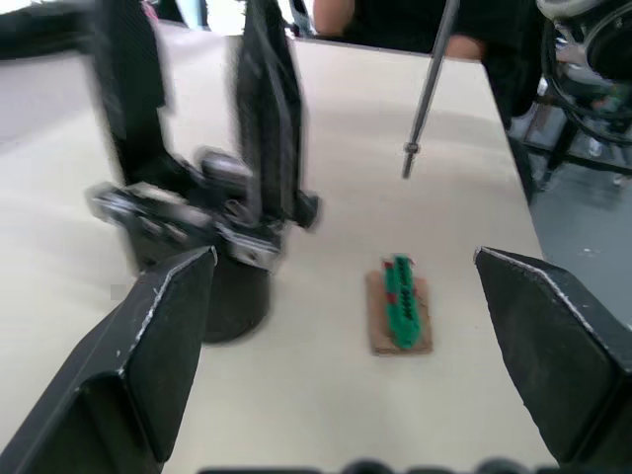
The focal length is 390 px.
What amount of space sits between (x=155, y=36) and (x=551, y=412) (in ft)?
0.505

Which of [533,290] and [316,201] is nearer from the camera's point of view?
[533,290]

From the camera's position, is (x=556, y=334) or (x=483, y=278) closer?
(x=556, y=334)

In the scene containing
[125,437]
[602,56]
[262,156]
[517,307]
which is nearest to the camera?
[125,437]

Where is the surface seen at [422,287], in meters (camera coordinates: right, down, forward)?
(0.054, 0.028, 0.200)

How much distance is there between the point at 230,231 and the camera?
0.453ft

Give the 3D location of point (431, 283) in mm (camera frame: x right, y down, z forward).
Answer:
(60, 26, 205)

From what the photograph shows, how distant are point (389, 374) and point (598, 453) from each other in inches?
4.17

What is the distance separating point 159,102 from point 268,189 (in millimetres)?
56

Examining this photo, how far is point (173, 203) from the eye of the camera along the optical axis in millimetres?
148

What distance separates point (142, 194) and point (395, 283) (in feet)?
0.394

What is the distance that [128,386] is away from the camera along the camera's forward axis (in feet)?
0.190

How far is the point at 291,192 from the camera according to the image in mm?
132

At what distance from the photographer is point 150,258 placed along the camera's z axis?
0.500 ft

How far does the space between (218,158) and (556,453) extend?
0.470 ft

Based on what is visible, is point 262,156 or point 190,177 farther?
point 190,177

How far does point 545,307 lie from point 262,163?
3.35 inches

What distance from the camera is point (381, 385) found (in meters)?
0.158

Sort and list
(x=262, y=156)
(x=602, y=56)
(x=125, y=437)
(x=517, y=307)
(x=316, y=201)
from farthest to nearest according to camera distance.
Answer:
(x=602, y=56), (x=316, y=201), (x=262, y=156), (x=517, y=307), (x=125, y=437)

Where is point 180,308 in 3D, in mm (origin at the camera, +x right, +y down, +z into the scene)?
(-27, 15, 76)

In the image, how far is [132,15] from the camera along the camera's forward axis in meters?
0.124

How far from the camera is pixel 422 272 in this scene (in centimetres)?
21.2

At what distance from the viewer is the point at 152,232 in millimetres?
144
